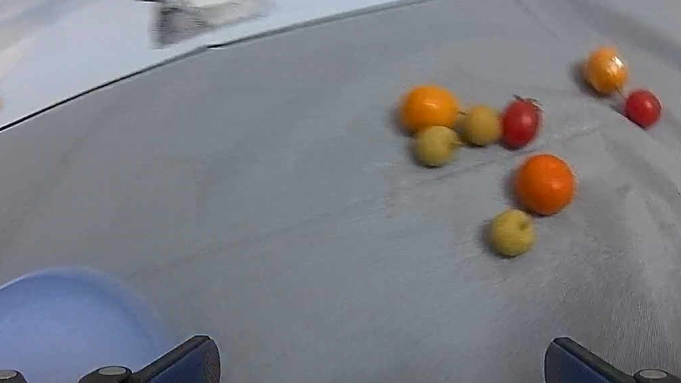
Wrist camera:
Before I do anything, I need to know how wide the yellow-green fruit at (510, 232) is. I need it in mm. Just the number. 29
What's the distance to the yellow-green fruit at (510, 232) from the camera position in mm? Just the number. 279
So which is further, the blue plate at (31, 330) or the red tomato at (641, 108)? red tomato
